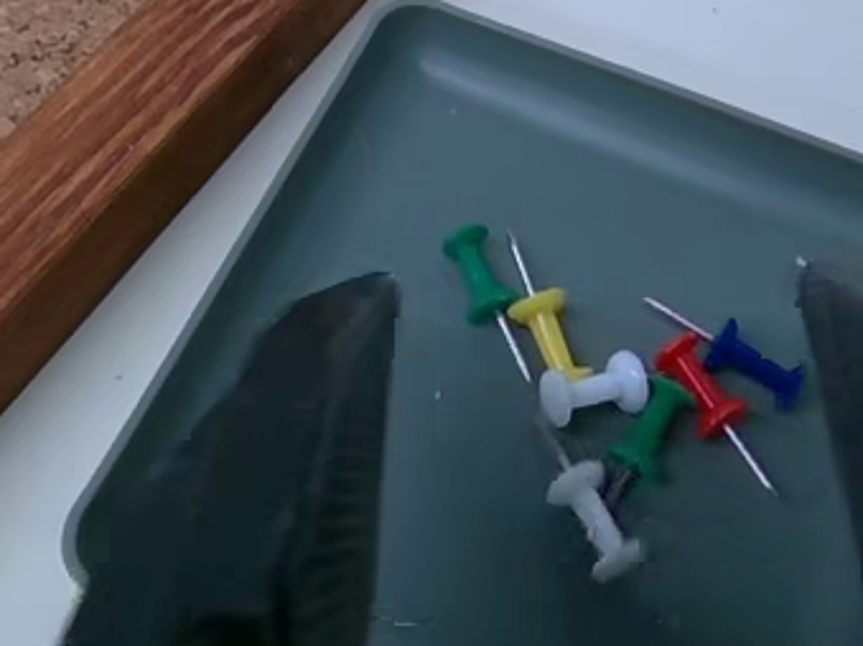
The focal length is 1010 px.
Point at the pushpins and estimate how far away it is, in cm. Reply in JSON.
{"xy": [619, 390], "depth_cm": 13.4}
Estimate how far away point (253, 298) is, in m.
0.132
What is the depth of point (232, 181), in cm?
14.3
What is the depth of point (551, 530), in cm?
12.5
